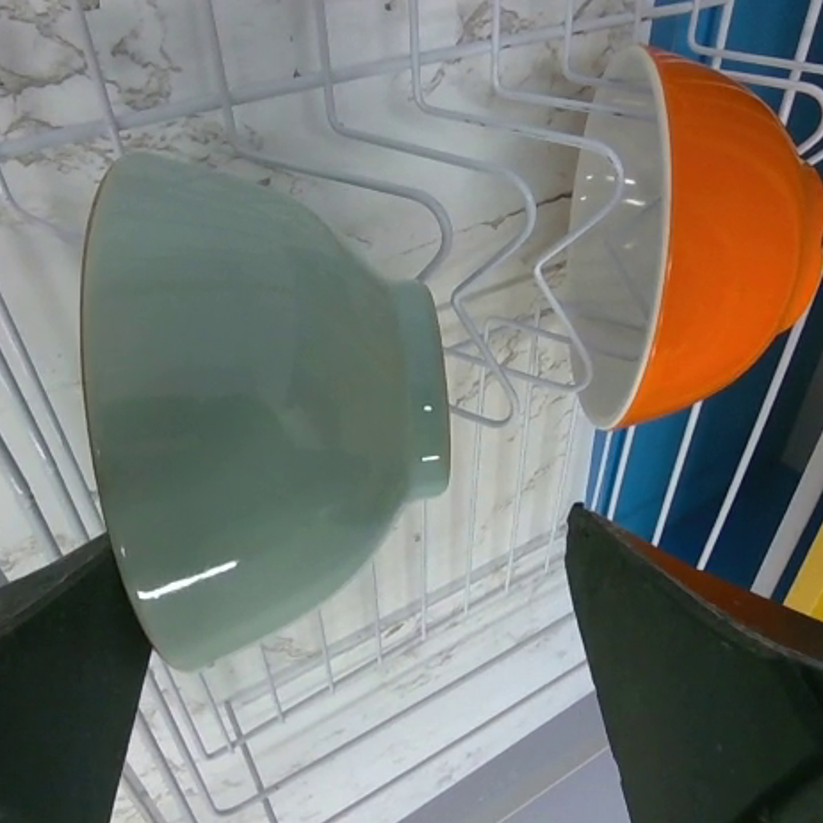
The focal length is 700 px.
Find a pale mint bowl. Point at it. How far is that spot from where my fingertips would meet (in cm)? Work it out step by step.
Where the fingertips would meet: at (365, 526), depth ≈ 14.9 cm
Pale mint bowl: at (268, 410), depth ≈ 12.4 cm
Ahead = object depth - fingertip depth = 12.4 - 14.9 = -2.5 cm
Right of the fingertips ≈ -1.7 cm
Down from the fingertips ≈ -2.4 cm
Total distance = sqrt(ahead^2 + right^2 + down^2) = sqrt((-2.5)^2 + (-1.7)^2 + (-2.4)^2) = 3.9 cm
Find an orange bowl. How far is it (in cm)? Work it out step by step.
Pixel: (684, 284)
Edges: (674, 411), (720, 73)
Apparent span = sqrt((720 - 674)^2 + (411 - 73)^2) = 341 px
Actual span ≈ 9.5 cm
Distance from the camera = focal length * actual span / apparent span = 700 * 9.5 / 341 = 19.5 cm
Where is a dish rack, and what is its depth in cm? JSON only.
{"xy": [419, 120], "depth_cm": 24.3}
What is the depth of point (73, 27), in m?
0.179
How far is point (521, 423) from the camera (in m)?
0.369
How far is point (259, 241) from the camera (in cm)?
13.4
